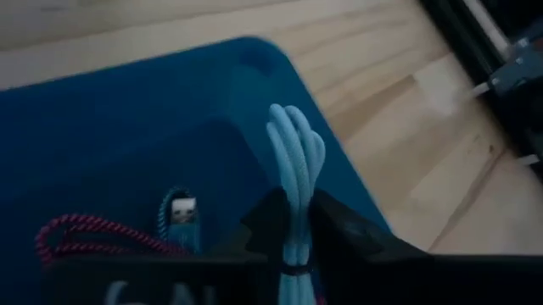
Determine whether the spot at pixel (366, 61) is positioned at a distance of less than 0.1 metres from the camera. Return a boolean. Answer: false
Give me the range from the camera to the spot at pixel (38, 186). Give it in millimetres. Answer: approximately 131 millimetres
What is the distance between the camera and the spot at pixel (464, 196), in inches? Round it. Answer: approximately 11 inches
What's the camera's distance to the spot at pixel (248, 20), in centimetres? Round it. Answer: approximately 23 centimetres
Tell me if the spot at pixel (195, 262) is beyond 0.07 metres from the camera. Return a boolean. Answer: false
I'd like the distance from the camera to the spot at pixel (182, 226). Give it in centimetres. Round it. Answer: approximately 14 centimetres
